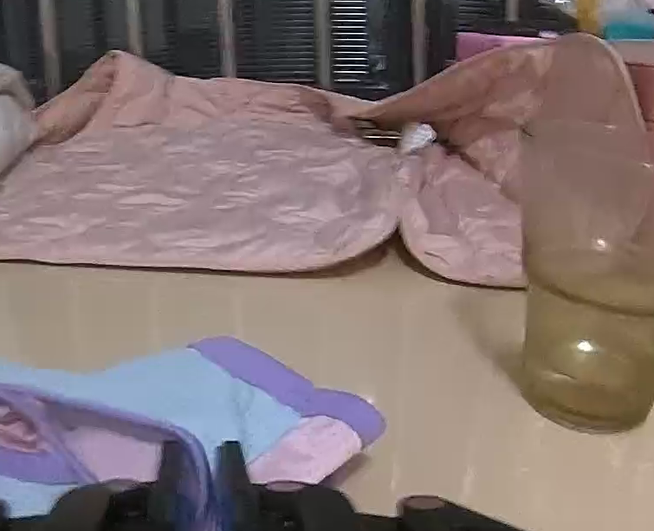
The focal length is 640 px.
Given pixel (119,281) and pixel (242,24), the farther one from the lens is pixel (242,24).
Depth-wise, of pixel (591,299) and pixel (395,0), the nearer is pixel (591,299).
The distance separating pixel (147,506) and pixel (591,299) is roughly 7.3 inches.
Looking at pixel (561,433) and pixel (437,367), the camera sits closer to pixel (561,433).
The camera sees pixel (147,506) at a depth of 3.7 inches.
